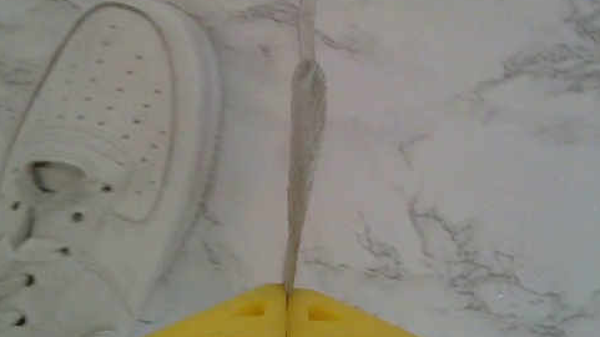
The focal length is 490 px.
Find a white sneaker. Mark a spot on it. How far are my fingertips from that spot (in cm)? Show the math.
Where the fingertips would meet: at (287, 314), depth ≈ 9.3 cm
White sneaker: at (107, 161), depth ≈ 18.1 cm
Ahead = object depth - fingertip depth = 18.1 - 9.3 = 8.8 cm
Right of the fingertips ≈ -6.6 cm
Down from the fingertips ≈ -2.3 cm
Distance = sqrt(ahead^2 + right^2 + down^2) = sqrt(8.8^2 + (-6.6)^2 + (-2.3)^2) = 11.2 cm
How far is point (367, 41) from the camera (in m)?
0.241
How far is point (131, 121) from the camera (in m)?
0.190
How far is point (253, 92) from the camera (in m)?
0.246
